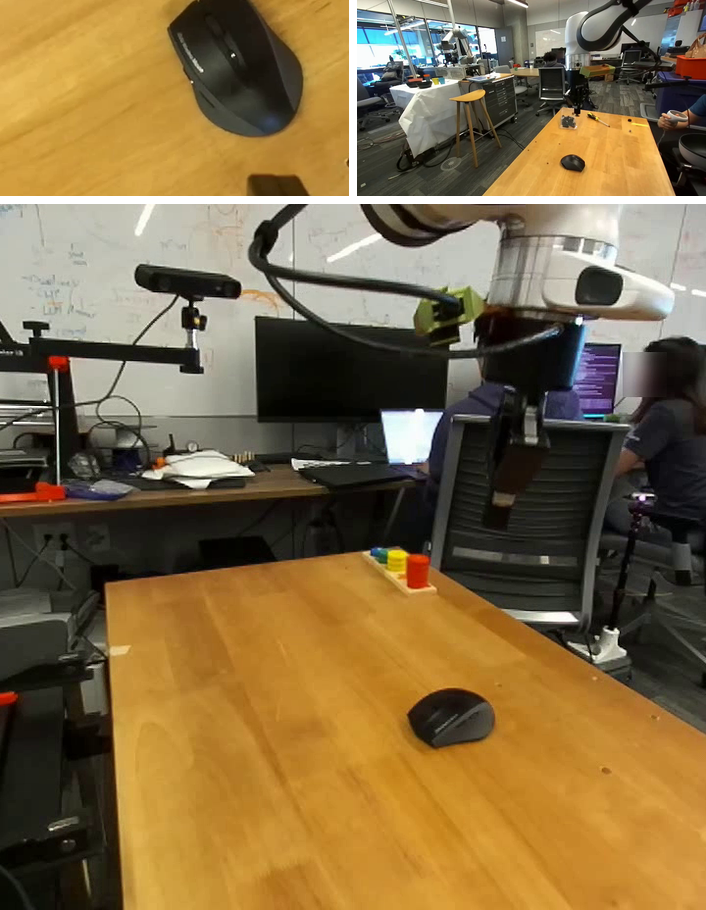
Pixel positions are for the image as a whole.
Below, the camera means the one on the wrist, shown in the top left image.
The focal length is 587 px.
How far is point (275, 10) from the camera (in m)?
0.39
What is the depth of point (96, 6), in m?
0.39
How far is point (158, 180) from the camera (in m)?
0.42
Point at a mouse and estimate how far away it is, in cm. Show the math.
Position in the image: (238, 68)
Edge pixels: (192, 85), (286, 45)
Span in the image = √((286 − 192)² + (85 − 45)²) = 102 px
True span ≈ 6.7 cm
Distance = focal length × true span ÷ span in the image = 587 × 6.7 ÷ 102 = 38.6 cm
